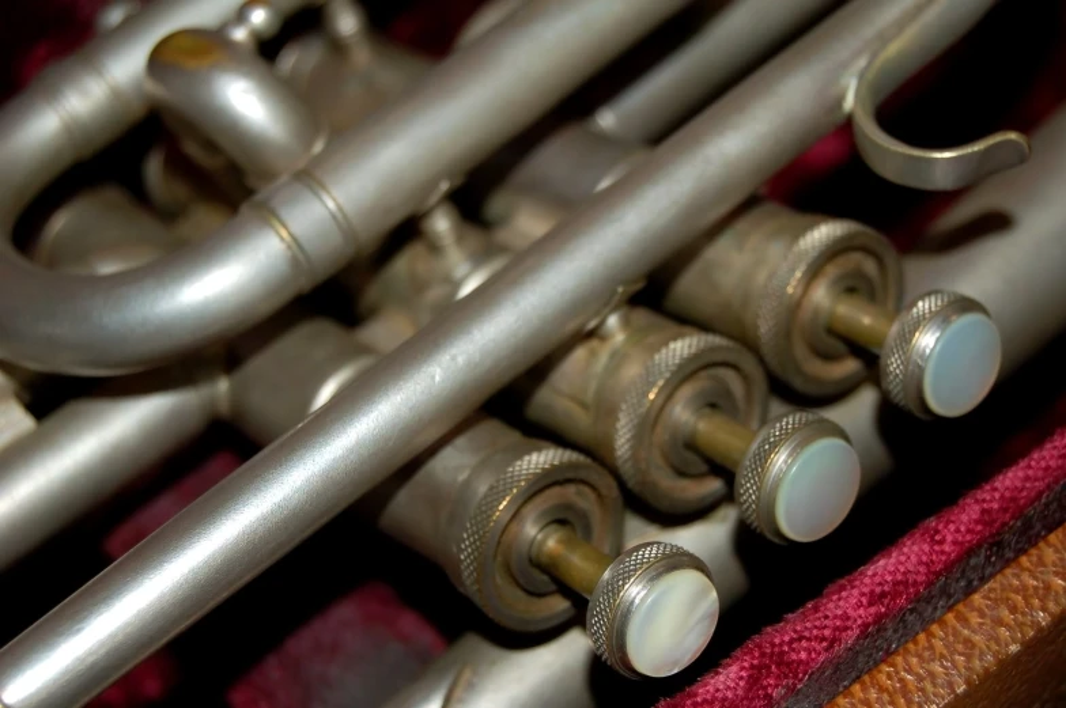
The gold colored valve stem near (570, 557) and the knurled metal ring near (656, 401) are 2 centimetres apart.
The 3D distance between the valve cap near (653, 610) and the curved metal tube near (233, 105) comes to 9 centimetres.
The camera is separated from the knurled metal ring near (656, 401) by 26 centimetres.
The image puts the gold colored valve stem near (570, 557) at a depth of 25 centimetres.
